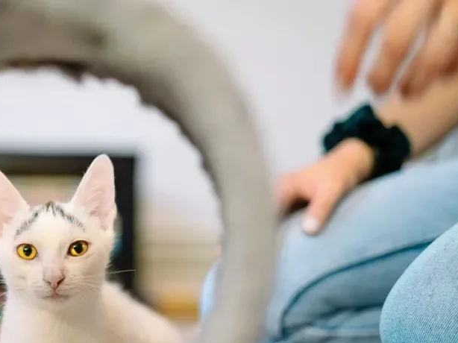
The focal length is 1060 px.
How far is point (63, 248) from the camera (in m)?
0.83
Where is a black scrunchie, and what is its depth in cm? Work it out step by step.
Position in the image: (374, 138)
Edge pixels: (336, 122), (408, 157)
Apparent size = √((408 - 336)² + (157 - 122)²) = 80 px
Actual size ≈ 7.6 cm
Depth = focal length · actual size / apparent size = 1060 · 7.6 / 80 = 100.7 cm
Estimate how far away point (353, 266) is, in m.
0.91
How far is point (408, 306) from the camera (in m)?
0.79
